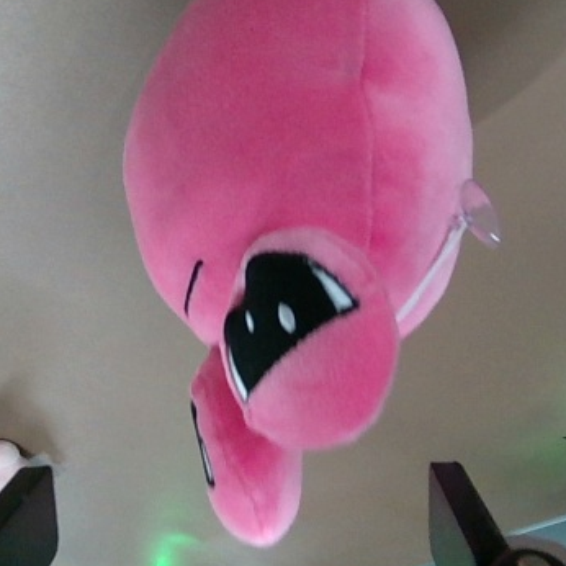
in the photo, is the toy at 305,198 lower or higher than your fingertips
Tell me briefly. The toy at 305,198 is higher in the photo.
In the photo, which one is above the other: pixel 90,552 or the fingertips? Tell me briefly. The fingertips appear above pixel 90,552 in the photo.
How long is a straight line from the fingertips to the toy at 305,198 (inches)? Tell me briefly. approx 3.1in
